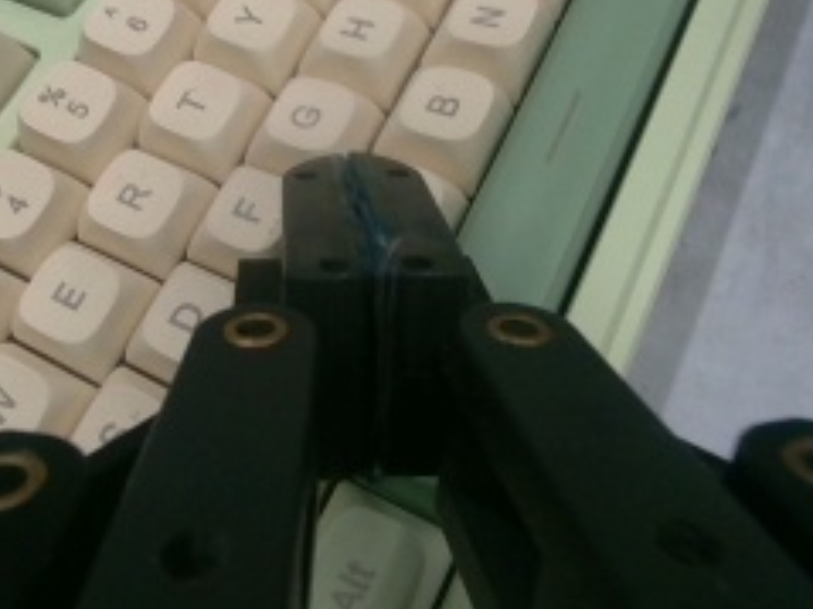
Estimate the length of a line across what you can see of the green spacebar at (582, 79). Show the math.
True size ≈ 1.7 cm
Edges: (541, 62), (645, 106)
Size in the image = √((645 - 541)² + (106 - 62)²) = 113 px
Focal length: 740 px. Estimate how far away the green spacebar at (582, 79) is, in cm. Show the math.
Depth = focal length × true size / size in the image = 740 × 1.7 / 113 = 11.1 cm
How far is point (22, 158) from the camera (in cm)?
11.9
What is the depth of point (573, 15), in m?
0.12
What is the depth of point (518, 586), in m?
0.07
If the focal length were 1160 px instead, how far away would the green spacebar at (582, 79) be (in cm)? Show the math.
Depth = focal length × true size / size in the image = 1160 × 1.7 / 113 = 17.5 cm
